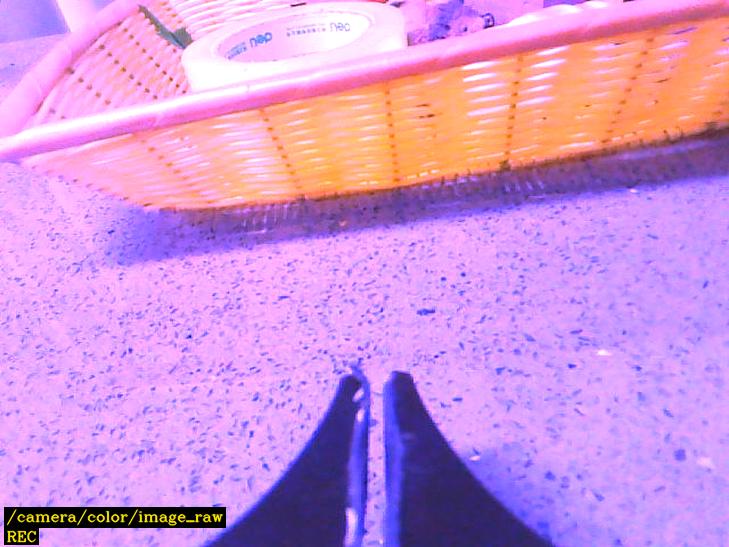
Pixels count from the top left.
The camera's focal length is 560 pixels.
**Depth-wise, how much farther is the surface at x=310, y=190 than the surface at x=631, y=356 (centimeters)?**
7.4

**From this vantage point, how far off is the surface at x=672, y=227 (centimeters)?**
20.7

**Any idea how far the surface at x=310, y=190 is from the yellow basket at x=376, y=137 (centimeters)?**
4.5

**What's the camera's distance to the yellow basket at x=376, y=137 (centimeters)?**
20.8

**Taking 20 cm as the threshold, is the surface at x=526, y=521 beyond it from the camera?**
No.

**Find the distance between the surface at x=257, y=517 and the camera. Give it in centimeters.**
6.9

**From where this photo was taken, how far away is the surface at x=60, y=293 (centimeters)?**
23.4

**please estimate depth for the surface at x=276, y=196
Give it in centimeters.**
24.3

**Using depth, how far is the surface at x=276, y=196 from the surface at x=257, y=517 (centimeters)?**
18.6

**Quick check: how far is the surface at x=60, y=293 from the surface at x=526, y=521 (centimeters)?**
20.0

